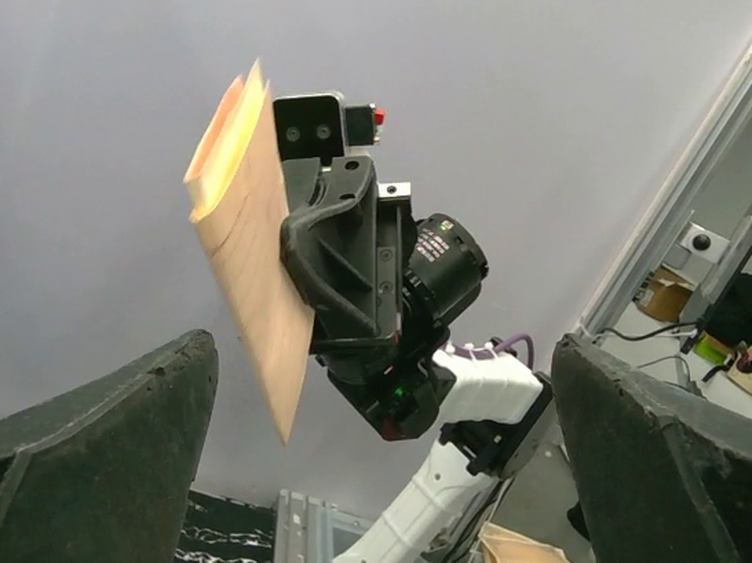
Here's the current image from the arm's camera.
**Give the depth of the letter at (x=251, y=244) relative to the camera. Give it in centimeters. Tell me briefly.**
Roughly 17.1 centimeters.

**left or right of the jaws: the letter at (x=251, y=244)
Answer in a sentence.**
For the letter at (x=251, y=244), it's left.

